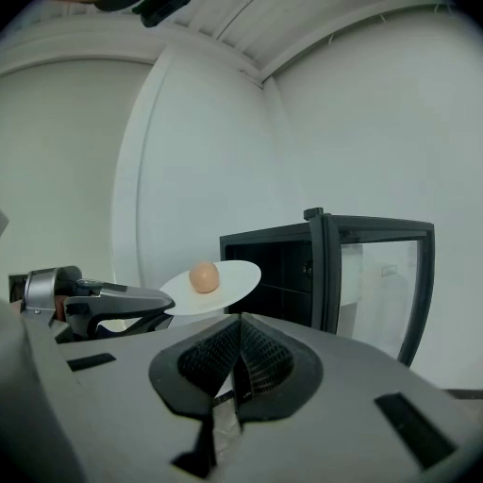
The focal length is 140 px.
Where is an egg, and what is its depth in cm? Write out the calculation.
Location: (204, 276)
Opposite edges: (192, 283), (217, 271)
Span in the image = sqrt((217 - 192)**2 + (283 - 271)**2) = 28 px
Physical span ~ 3.3 cm
Distance = focal length * physical span / span in the image = 140 * 3.3 / 28 = 16.5 cm
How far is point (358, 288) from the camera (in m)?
0.22
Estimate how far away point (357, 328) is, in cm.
54.2
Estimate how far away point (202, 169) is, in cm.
68.3
